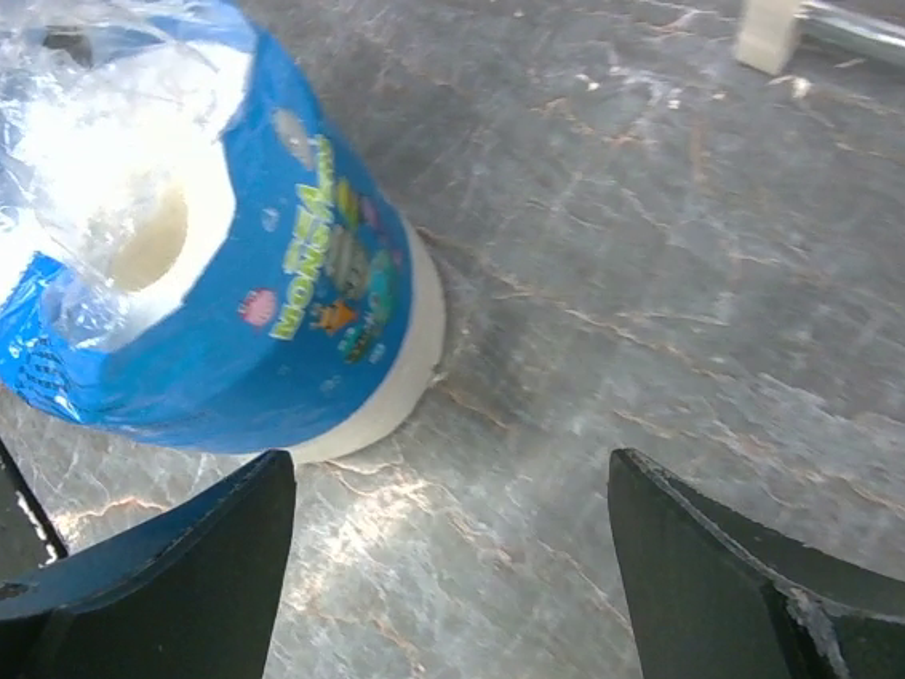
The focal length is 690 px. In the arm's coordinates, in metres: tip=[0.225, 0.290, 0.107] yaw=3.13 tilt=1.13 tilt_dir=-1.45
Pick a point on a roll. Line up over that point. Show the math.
Roll: at (184, 238)
Where the gripper would land: (530, 495)
Offset right in the picture ≈ -0.050 m
Offset up in the picture ≈ 0.045 m
Picture right, in the arm's axes = (cos(yaw), sin(yaw)) = (cos(3.13), sin(3.13)) = (-1.000, 0.012)
Picture up, in the arm's axes = (-sin(yaw), cos(yaw)) = (-0.012, -1.000)
Move = offset right * picture right + offset up * picture up = -0.050 * (-1.000, 0.012) + 0.045 * (-0.012, -1.000) = (0.049, -0.046) m
Goal = tip + move = (0.225, 0.290) + (0.049, -0.046) = (0.274, 0.244) m
Length of the move = sqrt(0.049^2 + (-0.046)^2) = 0.067 m
Lined up before the move (within 0.02 m)? 0.067 >= 0.02, so no
